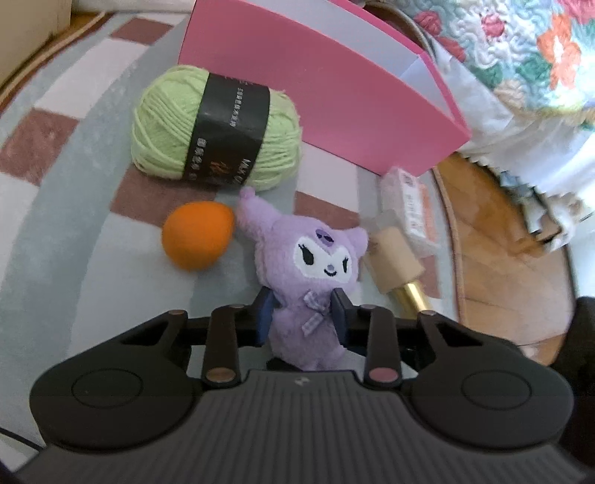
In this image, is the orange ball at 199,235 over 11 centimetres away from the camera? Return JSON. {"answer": true}
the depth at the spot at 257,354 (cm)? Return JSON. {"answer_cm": 16.5}
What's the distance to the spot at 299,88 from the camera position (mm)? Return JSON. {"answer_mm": 211}
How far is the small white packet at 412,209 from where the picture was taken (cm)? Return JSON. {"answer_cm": 26.1}
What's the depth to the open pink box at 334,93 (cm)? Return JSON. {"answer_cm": 21.4}
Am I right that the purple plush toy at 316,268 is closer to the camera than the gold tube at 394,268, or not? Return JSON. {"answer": true}
